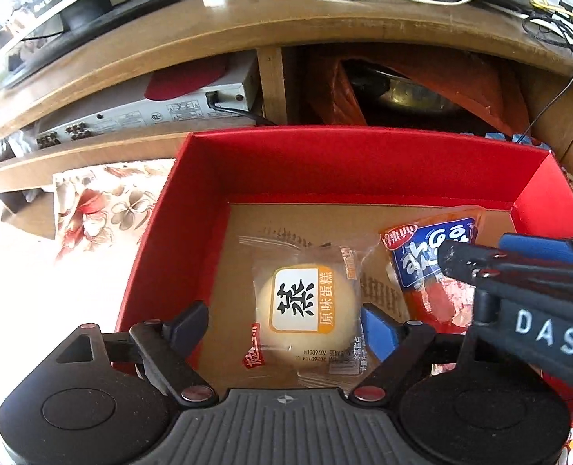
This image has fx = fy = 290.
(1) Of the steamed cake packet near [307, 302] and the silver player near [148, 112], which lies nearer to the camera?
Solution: the steamed cake packet
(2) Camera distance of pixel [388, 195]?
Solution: 8.4 in
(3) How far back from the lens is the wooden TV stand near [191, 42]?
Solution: 6.3 in
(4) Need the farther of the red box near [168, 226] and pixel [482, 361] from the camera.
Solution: the red box near [168, 226]
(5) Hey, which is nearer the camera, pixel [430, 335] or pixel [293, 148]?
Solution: pixel [430, 335]
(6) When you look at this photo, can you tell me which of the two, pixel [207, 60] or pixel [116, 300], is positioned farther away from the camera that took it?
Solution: pixel [207, 60]
